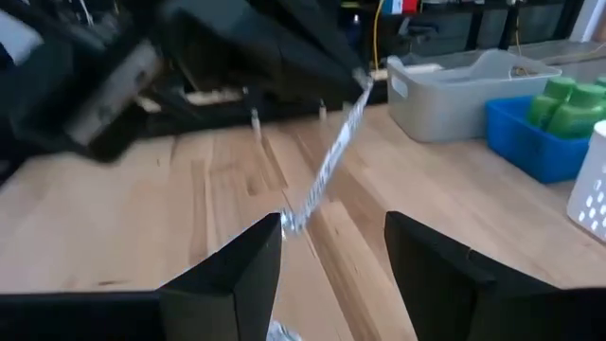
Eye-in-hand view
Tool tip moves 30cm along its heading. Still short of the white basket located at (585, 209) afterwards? no
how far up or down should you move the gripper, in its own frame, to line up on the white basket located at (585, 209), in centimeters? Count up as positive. -6.6
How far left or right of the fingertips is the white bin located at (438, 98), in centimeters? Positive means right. +14.6
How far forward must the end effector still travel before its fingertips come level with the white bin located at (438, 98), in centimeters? 28.2
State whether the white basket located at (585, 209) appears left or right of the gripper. right
